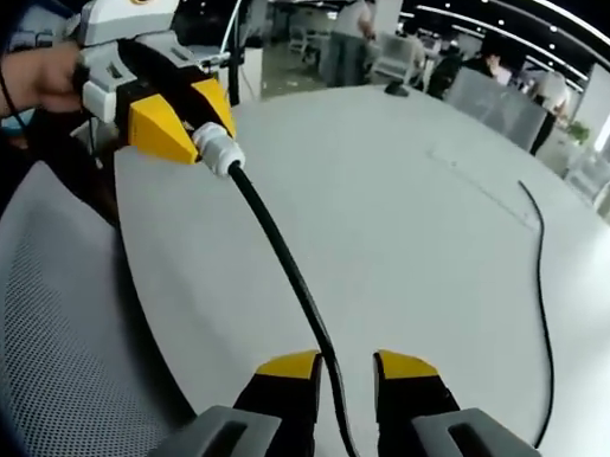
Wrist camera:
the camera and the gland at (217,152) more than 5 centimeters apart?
yes

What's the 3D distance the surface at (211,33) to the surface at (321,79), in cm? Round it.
approx. 352 centimeters

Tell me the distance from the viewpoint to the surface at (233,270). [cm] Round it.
approx. 26 centimeters

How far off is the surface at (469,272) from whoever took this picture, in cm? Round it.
approx. 27 centimeters

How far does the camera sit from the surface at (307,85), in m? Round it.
approx. 3.21 meters

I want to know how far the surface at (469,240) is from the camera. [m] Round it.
approx. 0.31 meters

